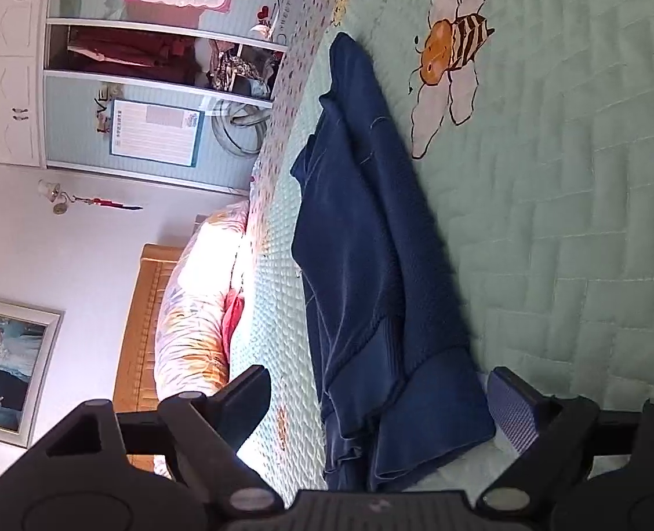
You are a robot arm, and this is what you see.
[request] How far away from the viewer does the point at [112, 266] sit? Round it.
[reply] The camera is 86 inches from the point at [112, 266].
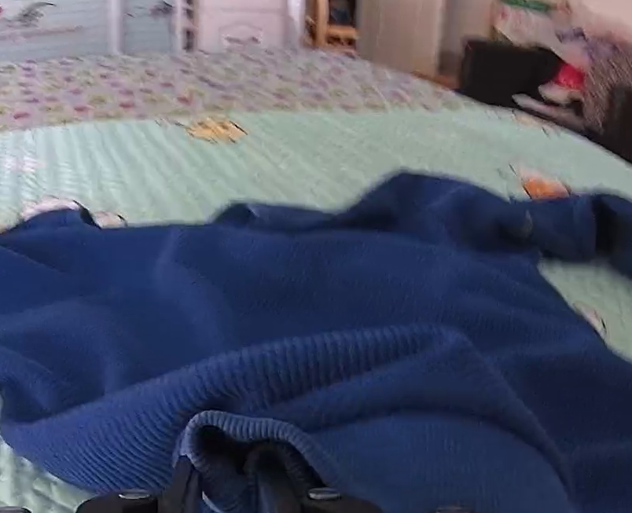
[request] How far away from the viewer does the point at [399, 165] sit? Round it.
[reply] The camera is 26 inches from the point at [399, 165].
